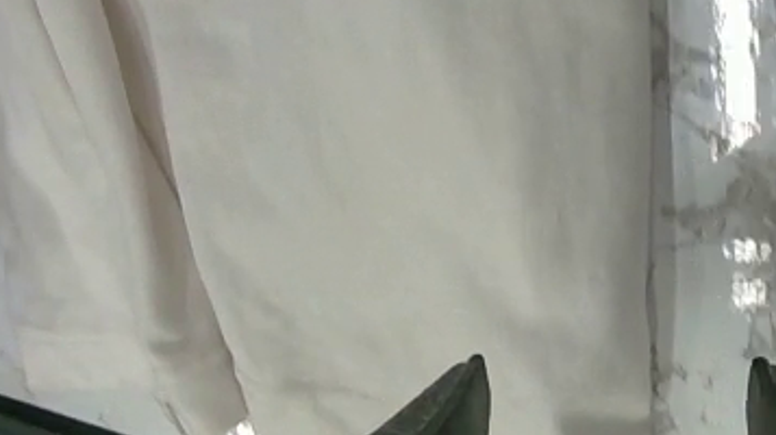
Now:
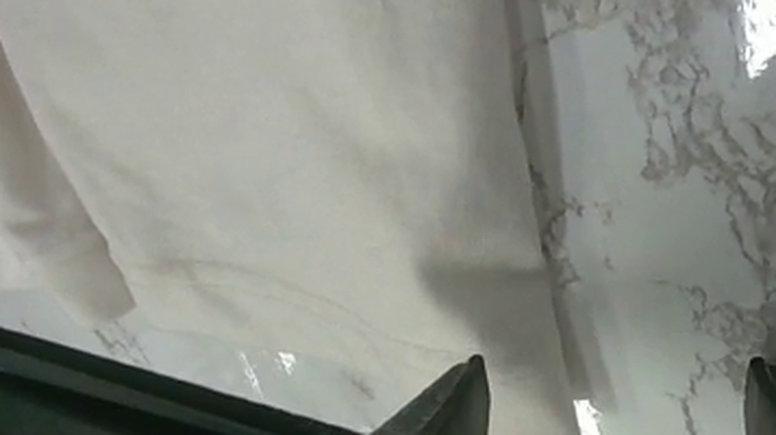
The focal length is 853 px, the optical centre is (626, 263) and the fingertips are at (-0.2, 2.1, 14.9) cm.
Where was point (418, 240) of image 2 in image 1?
[558, 397]
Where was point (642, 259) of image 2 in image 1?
[733, 418]
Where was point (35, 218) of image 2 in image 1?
[175, 339]
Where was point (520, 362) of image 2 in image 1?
out of view
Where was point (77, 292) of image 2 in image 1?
[199, 404]
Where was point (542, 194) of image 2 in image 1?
[654, 361]
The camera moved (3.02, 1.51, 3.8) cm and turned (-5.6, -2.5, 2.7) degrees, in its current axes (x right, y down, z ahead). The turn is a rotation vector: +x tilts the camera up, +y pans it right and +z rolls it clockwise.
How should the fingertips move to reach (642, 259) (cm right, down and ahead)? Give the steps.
Match in image 1: (733, 418)
Lens distortion: small
Corrected for the turn = (733, 418) rotated by (5.6, 2.5, -2.7) degrees = (775, 328)
Disparity in x = 775 − 642 = 133 px
Pixels from centre = 775 − 626 = 149 px
Depth = (focal length × move right − pixels from centre × move ahead) ÷ disparity = (853 × 3.02 − 149 × 3.8) ÷ 133 = (2576.06 − 566.2) ÷ 133 = 2009.86 ÷ 133 = 15.1 cm
Right of the camera = (x − centre x) × depth ÷ focal length = (642 − 626) × 15.1 ÷ 853 = 0.3 cm
Down from the camera = (y − centre y) × depth ÷ focal length = (259 − 263) × 15.1 ÷ 853 = -0.1 cm
Offset = (right, down, depth) − fingertips = (0.3, -0.1, 15.1) − (-0.2, 2.1, 14.9) = (0.5, -2.2, 0.2) cm
Between the fingers? no
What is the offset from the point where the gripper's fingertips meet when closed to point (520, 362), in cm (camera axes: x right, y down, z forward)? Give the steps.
Match in image 1: out of view, so can't triangulate
Estimated depth ≈ 17.0 cm
Right of the camera = (x − centre x) × depth ÷ focal length = (520 − 626) × 17.0 ÷ 853 = -2.1 cm
Down from the camera = (y − centre y) × depth ÷ focal length = (362 − 263) × 17.0 ÷ 853 = 2.0 cm
Offset = (right, down, depth) − fingertips = (-2.1, 2.0, 17.0) − (-0.2, 2.1, 14.9) = (-1.9, -0.1, 2.1) cm
Between the fingers? maybe
